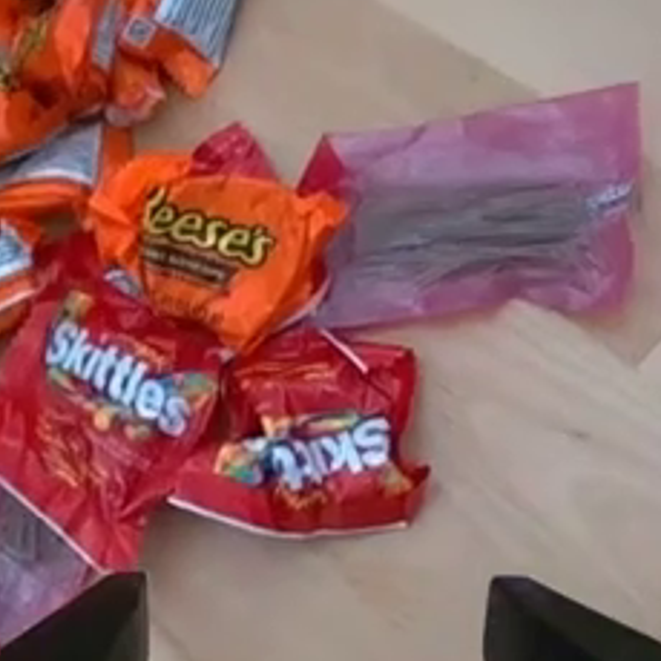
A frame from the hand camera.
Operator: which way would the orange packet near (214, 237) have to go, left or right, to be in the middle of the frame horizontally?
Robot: Right
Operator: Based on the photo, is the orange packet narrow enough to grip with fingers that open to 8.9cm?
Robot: Yes
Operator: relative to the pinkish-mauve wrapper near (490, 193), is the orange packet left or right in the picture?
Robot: Left
